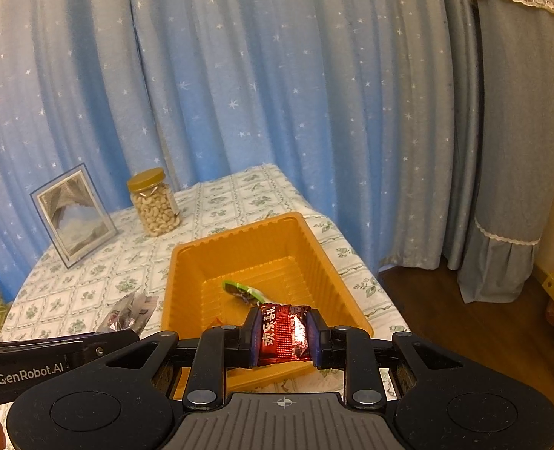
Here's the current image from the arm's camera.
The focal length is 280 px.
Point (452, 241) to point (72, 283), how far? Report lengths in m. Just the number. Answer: 1.539
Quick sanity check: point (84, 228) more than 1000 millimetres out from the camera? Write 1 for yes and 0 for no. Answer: 0
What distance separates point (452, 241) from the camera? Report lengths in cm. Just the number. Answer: 123.7
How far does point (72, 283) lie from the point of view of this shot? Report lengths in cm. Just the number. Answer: 51.9
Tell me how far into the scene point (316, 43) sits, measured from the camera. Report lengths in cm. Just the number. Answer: 80.8
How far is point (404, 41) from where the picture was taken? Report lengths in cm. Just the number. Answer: 86.2
